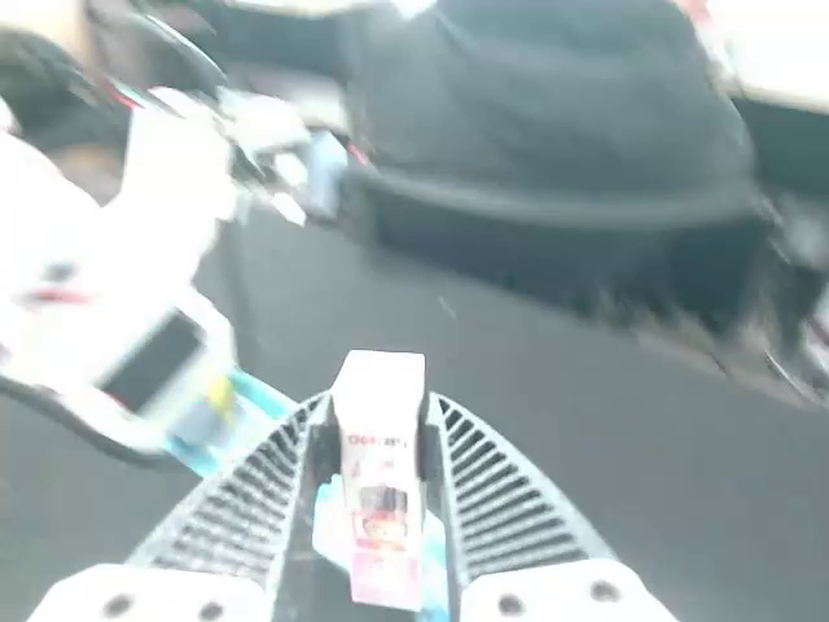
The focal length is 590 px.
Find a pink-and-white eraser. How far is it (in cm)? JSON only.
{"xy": [378, 480], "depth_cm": 12.8}
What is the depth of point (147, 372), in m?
0.175
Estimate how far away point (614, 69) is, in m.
0.553
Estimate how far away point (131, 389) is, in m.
0.173
